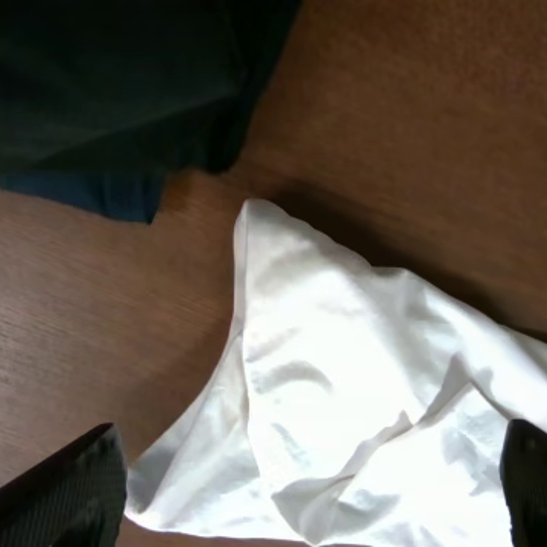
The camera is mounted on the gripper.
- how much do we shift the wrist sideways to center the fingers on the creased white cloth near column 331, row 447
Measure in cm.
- The off-center distance of the creased white cloth near column 331, row 447 from the gripper centerline is 0.8 centimetres right.
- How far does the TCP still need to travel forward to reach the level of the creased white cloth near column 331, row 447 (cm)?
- The creased white cloth near column 331, row 447 lies ahead of the gripper tips, along the gripper axis, by 11.9 centimetres.
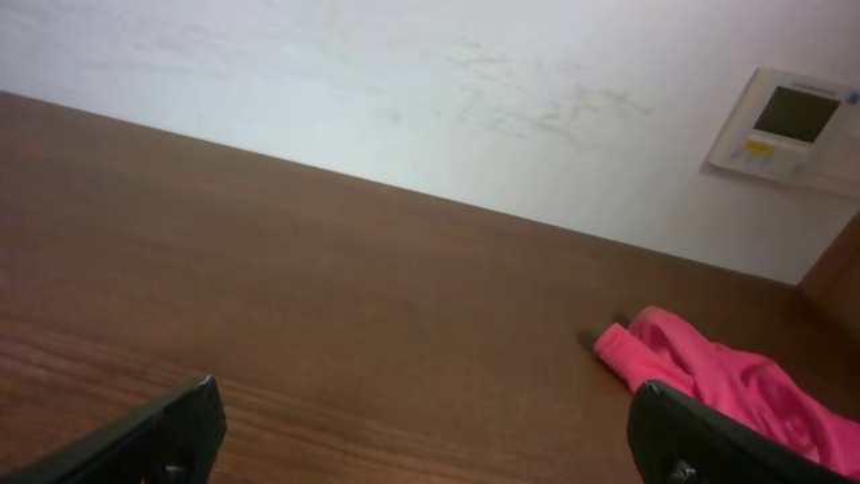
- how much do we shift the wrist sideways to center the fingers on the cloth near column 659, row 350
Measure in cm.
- The off-center distance of the cloth near column 659, row 350 from the gripper centerline is 20.6 centimetres right.
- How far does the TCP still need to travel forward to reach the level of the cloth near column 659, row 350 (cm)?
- The cloth near column 659, row 350 lies ahead of the gripper tips, along the gripper axis, by 24.1 centimetres.
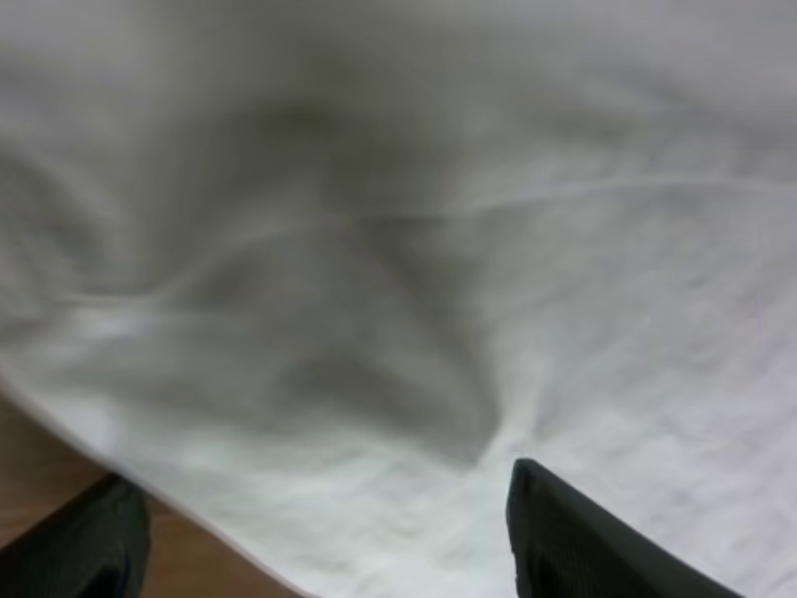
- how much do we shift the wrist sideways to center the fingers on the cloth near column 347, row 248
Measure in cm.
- The off-center distance of the cloth near column 347, row 248 from the gripper centerline is 0.3 centimetres right.
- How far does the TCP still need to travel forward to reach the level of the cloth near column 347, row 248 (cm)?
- The cloth near column 347, row 248 lies ahead of the gripper tips, along the gripper axis, by 1.3 centimetres.
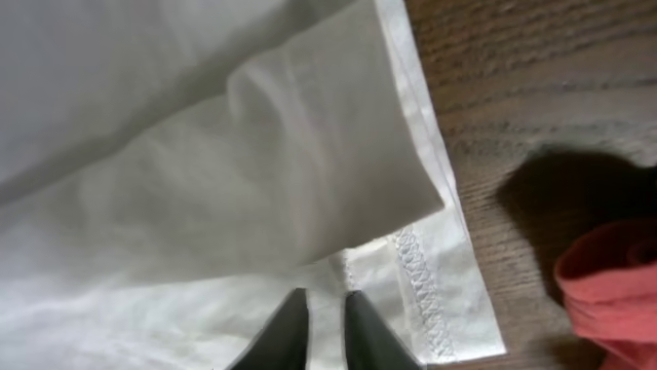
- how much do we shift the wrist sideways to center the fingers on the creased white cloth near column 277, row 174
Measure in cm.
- The off-center distance of the creased white cloth near column 277, row 174 from the gripper centerline is 1.4 centimetres left.
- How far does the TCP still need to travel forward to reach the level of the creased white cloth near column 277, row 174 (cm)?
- The creased white cloth near column 277, row 174 lies ahead of the gripper tips, along the gripper axis, by 2.0 centimetres.
